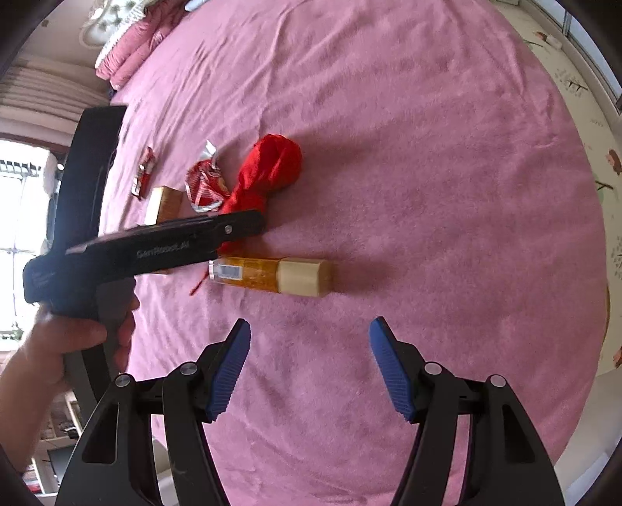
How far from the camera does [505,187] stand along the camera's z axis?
5.28 inches

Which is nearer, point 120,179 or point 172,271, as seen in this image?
point 172,271

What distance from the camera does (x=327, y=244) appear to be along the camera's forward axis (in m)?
0.197

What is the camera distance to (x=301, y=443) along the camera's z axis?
19.2cm

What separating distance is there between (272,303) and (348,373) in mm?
93

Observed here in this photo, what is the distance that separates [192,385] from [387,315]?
144 mm

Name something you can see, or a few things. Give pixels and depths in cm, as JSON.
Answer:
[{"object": "bed", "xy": [428, 156], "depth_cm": 16.2}]

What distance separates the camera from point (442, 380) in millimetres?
68

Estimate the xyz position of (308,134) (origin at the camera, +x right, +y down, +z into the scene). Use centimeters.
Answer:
(-0.2, -12.4, 21.0)

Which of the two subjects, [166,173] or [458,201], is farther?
[166,173]

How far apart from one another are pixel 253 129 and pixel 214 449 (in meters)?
0.444

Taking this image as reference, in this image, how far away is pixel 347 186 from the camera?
192 mm

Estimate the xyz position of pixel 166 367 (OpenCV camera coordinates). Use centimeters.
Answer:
(-23.1, 17.0, 30.8)

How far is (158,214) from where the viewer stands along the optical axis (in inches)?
10.82

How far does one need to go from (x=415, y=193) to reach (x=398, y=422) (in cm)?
18.7

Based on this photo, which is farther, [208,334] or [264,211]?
[208,334]

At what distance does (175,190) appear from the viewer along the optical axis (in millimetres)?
290

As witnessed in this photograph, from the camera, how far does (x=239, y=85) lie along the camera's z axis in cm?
26.4
